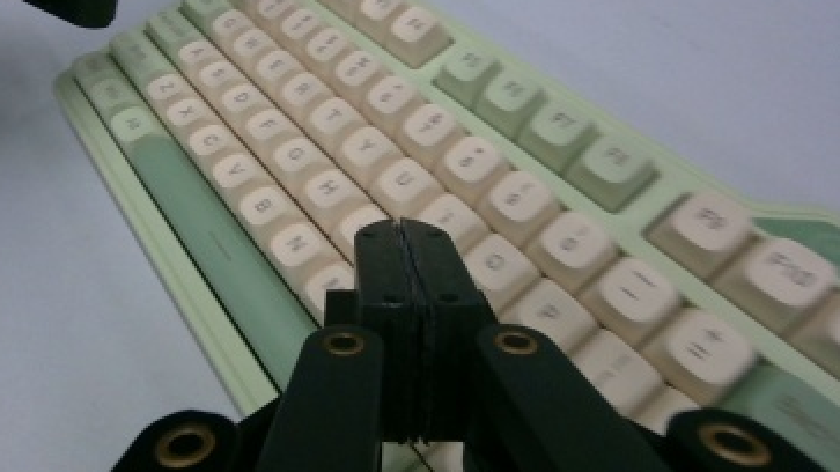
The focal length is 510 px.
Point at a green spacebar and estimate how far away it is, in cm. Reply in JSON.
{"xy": [274, 322], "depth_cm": 14.0}
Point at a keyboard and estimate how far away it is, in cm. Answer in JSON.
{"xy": [301, 112], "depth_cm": 18.0}
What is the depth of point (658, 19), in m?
0.220
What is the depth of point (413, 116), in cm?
16.4
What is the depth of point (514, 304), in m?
0.130
